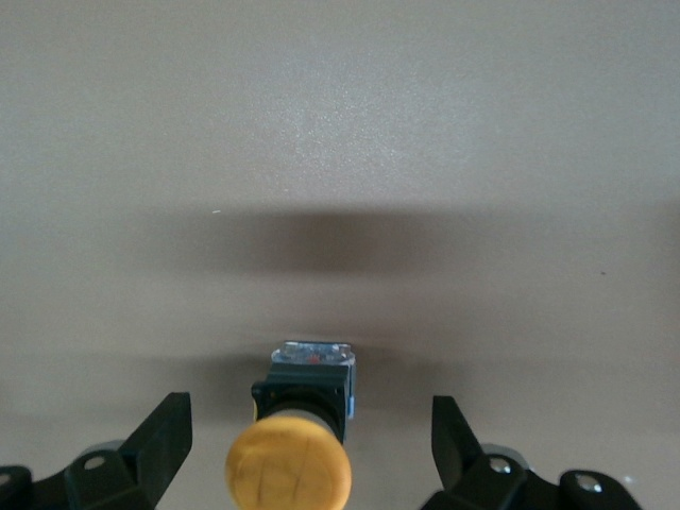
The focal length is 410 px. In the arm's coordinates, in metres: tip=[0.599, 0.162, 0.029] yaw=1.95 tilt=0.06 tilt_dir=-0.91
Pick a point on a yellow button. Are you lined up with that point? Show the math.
Yellow button: at (287, 464)
Where the gripper would land: (315, 406)
Error right in the image ≈ -0.004 m
Error up in the image ≈ 0.005 m (measured in the arm's xy plane; from this camera angle, the point appears below the landing spot)
Image right, in the arm's axes = (cos(yaw), sin(yaw)) = (cos(1.95), sin(1.95)) = (-0.370, 0.929)
Image up, in the arm's axes = (-sin(yaw), cos(yaw)) = (-0.929, -0.370)
Move = error right × image right + error up × image up = -0.004 × (-0.370, 0.929) + 0.005 × (-0.929, -0.370) = (-0.003, -0.006) m
Target = tip + move = (0.599, 0.162) + (-0.003, -0.006) = (0.596, 0.156) m
Length of the move = √((-0.003)² + (-0.006)²) = 0.007 m
Lined up (within 0.02 m)? 0.007 < 0.02, so yes
